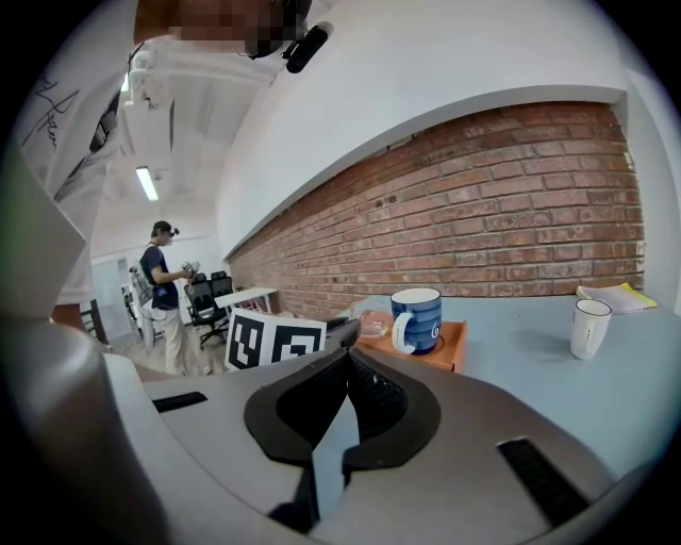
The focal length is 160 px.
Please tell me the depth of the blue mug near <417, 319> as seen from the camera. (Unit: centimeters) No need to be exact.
20 cm
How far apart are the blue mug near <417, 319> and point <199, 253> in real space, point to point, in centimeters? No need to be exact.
453 cm
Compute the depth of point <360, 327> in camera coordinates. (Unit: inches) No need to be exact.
11 in
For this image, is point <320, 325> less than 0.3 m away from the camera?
Yes
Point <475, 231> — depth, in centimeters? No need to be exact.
47 cm
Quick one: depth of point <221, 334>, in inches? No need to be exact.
90 in
